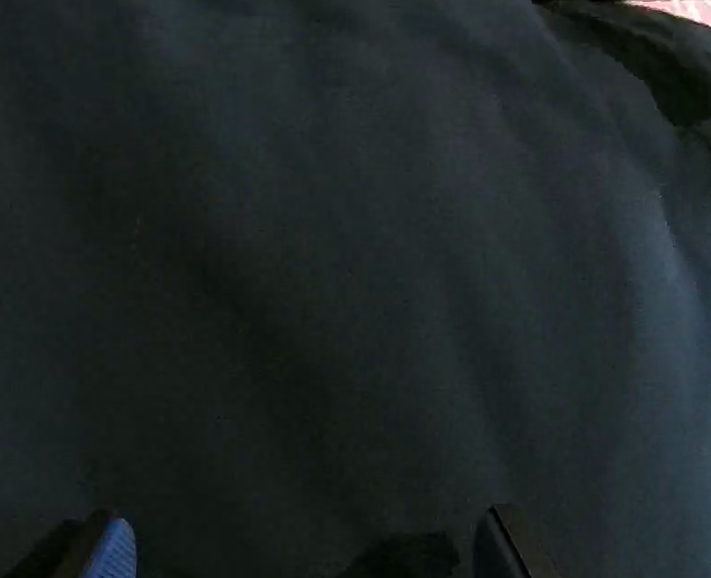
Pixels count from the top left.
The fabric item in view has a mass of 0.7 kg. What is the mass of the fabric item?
0.7 kg

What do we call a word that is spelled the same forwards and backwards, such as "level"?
It is called a palindrome.

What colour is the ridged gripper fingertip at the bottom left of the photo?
The ridged fingertip is blue.

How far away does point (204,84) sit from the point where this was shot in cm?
12.1

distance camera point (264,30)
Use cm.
13.2

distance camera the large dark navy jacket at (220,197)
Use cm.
11.7

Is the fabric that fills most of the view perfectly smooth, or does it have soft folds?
It has soft folds and creases running across it.

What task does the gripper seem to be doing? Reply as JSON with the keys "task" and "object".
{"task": "handling cloth", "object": "fabric item"}

